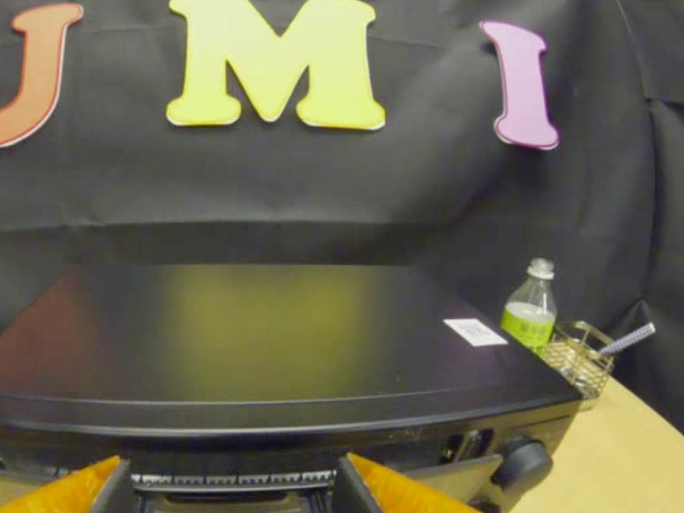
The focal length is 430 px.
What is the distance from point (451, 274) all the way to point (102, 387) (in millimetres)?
669

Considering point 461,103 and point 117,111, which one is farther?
point 461,103

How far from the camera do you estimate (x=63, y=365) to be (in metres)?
0.16

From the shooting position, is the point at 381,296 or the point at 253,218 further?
the point at 253,218

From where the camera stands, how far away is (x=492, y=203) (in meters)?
0.75

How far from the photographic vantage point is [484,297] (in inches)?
30.80

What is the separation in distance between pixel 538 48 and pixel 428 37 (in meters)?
0.28

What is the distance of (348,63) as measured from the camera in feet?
2.09

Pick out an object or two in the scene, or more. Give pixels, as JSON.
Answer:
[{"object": "counter", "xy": [649, 495]}, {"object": "wire basket", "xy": [581, 355]}]

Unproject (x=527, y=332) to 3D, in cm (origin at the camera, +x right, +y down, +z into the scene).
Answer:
(21.2, 8.8, 43.4)

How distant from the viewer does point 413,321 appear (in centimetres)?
26.3

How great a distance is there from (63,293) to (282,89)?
50.1 centimetres

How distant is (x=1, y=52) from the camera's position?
1.438 ft

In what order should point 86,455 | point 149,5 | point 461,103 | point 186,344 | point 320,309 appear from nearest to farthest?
point 86,455, point 186,344, point 320,309, point 149,5, point 461,103

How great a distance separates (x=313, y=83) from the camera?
2.050 ft

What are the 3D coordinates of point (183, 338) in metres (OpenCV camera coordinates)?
(-0.082, 0.049, 0.208)

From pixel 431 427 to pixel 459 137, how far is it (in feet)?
2.14

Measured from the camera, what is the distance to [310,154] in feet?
2.09
